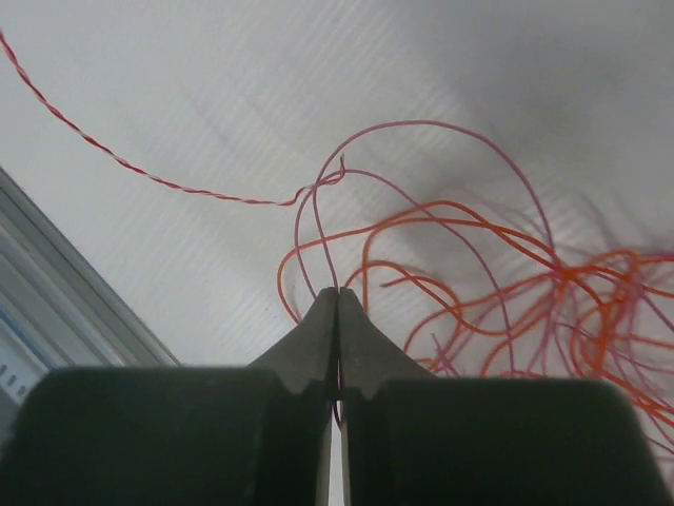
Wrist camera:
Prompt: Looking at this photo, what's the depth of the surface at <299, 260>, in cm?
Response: It's 21.7 centimetres away.

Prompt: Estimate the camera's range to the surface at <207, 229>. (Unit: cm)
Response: Somewhere near 23.0 centimetres.

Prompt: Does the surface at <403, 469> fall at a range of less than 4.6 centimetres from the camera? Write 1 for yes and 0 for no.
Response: 1

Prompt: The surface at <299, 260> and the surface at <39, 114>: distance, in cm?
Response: It's about 18.4 centimetres.

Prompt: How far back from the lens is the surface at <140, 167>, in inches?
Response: 9.1 inches or so.

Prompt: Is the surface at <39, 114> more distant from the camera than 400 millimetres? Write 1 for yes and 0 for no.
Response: 0

